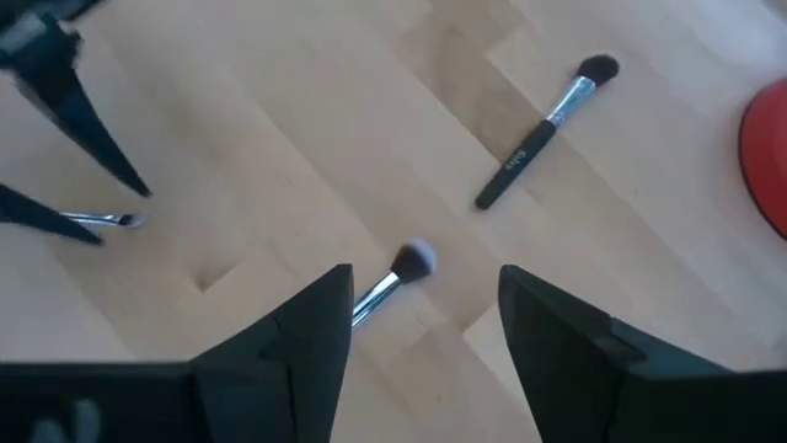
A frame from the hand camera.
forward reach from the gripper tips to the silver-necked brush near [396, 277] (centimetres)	11.3
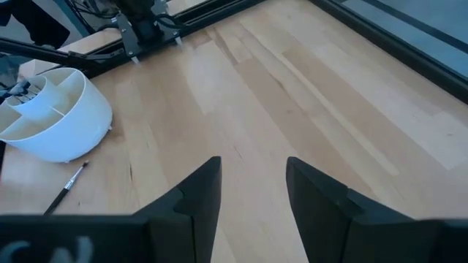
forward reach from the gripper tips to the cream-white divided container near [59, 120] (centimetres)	25.1
